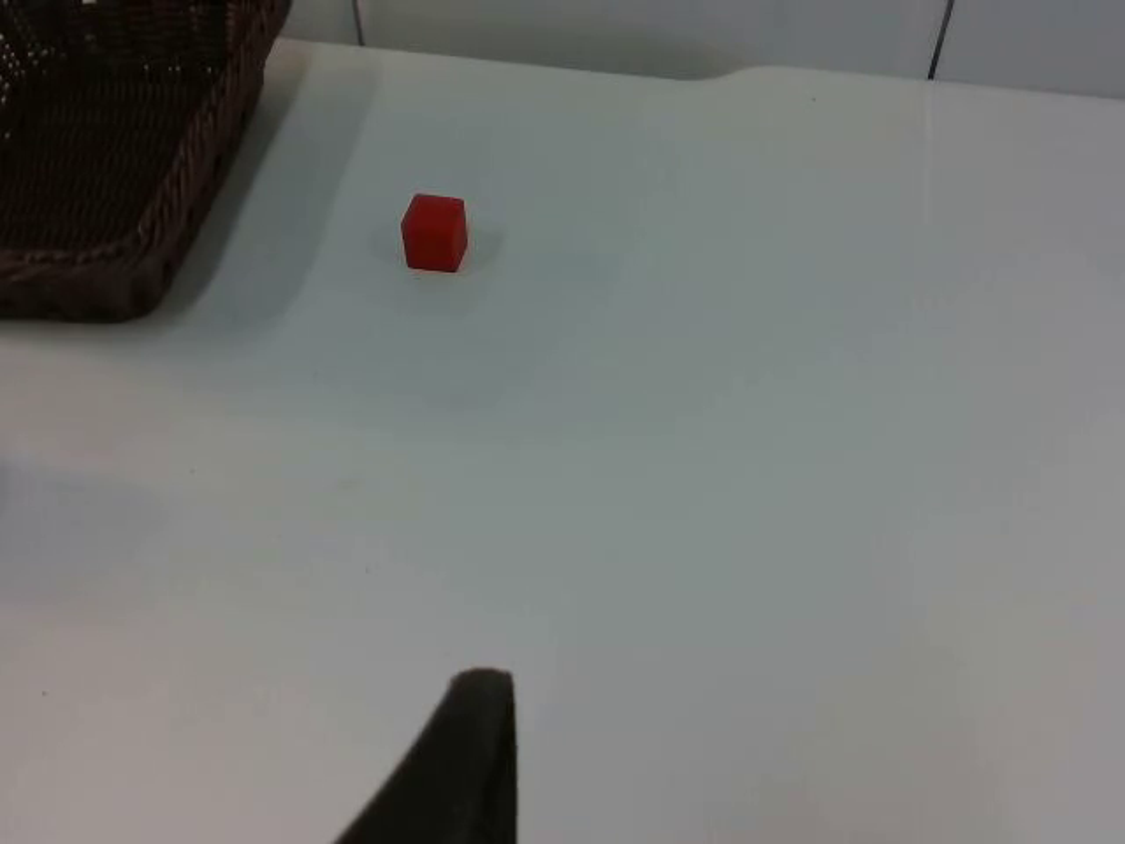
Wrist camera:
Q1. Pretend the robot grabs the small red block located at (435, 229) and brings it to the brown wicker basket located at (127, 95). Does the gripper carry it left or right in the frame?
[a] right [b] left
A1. b

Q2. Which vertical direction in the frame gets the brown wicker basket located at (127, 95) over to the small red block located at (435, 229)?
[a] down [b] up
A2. a

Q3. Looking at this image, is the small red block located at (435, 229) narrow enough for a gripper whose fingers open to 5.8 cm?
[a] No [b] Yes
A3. b

